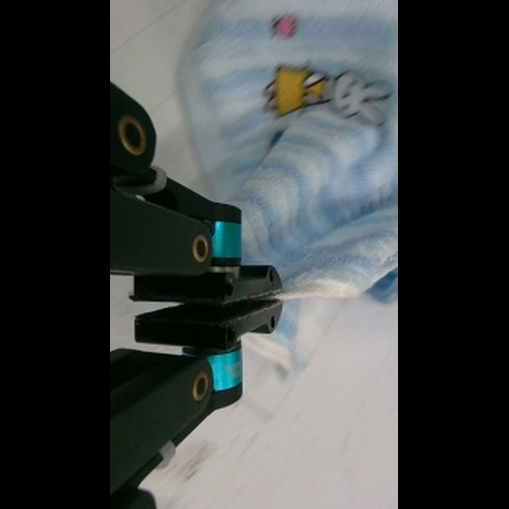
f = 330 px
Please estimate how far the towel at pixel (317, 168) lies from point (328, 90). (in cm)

~4.5 cm

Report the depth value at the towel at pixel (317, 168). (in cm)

~16.5 cm

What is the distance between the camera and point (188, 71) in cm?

~14.3 cm

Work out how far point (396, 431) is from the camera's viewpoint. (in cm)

~22.8 cm

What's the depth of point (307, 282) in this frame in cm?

~13.4 cm

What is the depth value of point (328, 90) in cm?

~17.4 cm

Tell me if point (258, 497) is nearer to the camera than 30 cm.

yes

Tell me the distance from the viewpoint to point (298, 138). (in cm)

~16.2 cm

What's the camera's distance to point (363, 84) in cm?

~17.7 cm

